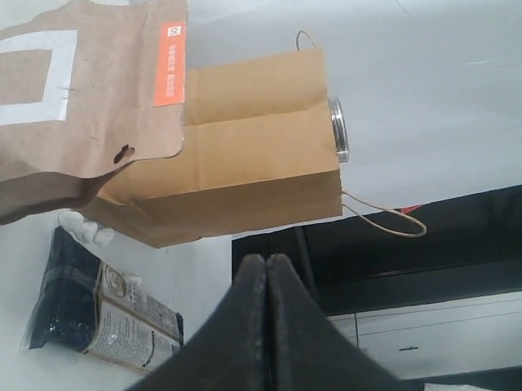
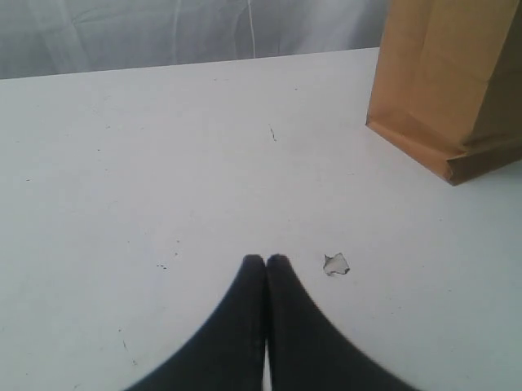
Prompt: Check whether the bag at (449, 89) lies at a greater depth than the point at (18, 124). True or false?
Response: false

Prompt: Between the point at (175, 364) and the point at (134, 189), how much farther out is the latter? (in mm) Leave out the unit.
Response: 345

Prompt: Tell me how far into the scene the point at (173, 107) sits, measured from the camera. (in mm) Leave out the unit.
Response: 568

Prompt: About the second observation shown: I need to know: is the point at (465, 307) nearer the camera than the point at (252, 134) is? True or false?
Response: true

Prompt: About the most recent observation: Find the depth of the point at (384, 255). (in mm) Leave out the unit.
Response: 325

